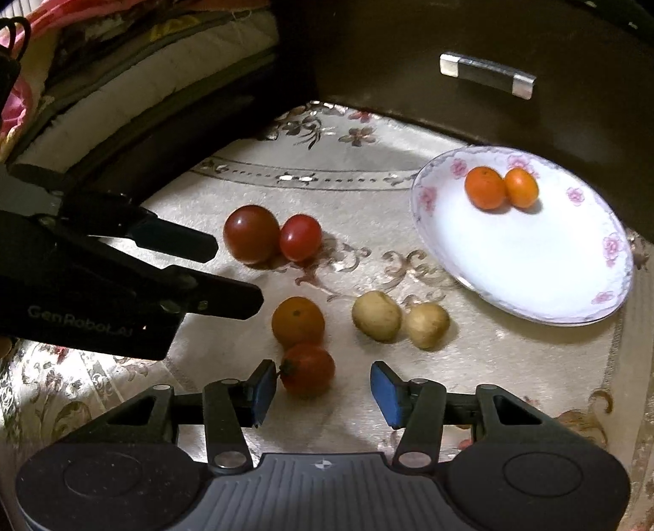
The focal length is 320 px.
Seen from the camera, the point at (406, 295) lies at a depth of 196 millimetres.
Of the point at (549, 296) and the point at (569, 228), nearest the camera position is the point at (549, 296).
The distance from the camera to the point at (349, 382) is 164 millimetres.
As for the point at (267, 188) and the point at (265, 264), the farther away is the point at (267, 188).
